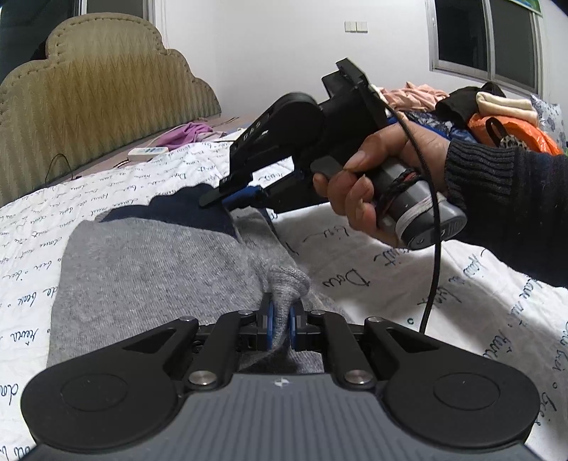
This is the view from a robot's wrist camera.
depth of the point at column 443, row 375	51mm.
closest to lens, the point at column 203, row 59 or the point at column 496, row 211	The point at column 496, row 211.
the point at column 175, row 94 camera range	1489mm.
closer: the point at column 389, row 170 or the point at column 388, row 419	The point at column 388, row 419.
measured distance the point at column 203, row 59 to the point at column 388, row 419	2314mm.
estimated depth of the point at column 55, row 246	272mm.
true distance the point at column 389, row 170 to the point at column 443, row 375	149mm.
